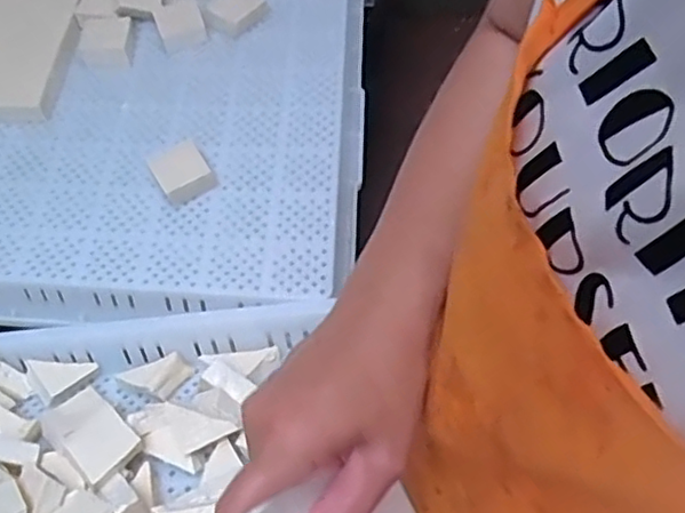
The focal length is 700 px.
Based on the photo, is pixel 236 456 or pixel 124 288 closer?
pixel 236 456

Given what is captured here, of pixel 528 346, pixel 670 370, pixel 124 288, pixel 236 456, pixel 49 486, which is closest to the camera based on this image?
pixel 670 370

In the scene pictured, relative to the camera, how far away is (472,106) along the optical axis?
1.321 feet

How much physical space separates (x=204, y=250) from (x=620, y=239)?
41.8 cm

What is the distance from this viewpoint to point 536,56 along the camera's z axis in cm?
27.7

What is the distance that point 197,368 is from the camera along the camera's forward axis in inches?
22.88

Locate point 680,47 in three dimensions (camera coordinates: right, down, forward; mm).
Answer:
(100, -62, 229)

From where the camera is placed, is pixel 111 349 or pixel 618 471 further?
pixel 111 349

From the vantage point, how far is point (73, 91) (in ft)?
2.266

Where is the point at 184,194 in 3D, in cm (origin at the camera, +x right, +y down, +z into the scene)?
(-14.3, -5.6, 61.9)

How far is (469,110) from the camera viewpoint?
1.322 feet

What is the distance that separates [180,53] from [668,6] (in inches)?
22.89

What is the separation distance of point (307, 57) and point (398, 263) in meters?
0.436

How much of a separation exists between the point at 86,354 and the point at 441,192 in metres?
0.355

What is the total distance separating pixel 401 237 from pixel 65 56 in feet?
1.665

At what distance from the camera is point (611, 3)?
0.805 ft

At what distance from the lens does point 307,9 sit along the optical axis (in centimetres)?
78.2

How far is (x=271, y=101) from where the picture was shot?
695mm

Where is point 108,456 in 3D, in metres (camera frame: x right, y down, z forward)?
(-0.169, 0.144, 0.479)

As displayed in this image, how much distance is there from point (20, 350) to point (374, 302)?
0.377 metres

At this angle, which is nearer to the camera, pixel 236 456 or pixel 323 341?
pixel 323 341

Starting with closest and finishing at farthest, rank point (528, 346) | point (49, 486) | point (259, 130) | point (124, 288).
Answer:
point (528, 346)
point (49, 486)
point (124, 288)
point (259, 130)

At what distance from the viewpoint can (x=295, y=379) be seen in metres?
0.311
